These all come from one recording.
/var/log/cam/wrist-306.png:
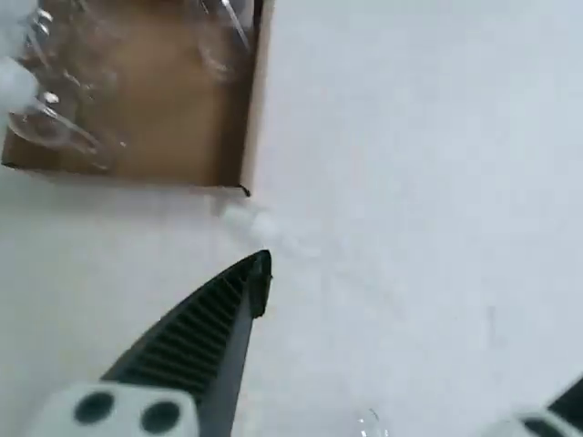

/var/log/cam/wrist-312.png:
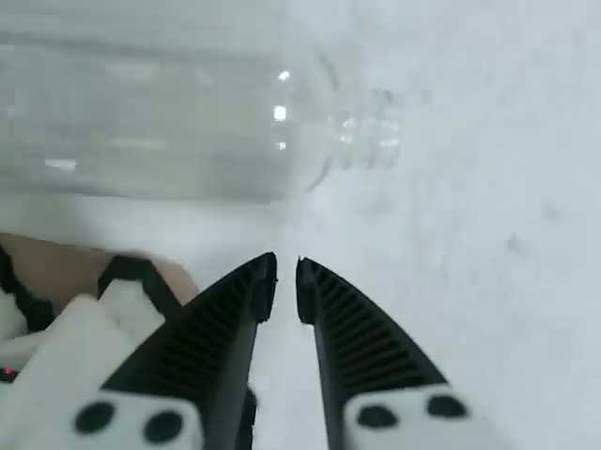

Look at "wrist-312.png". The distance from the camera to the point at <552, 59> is 128 mm.
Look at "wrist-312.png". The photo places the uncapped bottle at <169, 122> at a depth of 140 mm.
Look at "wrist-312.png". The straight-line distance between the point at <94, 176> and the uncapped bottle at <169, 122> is 34 mm.
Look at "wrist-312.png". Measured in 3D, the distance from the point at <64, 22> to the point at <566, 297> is 195 mm.
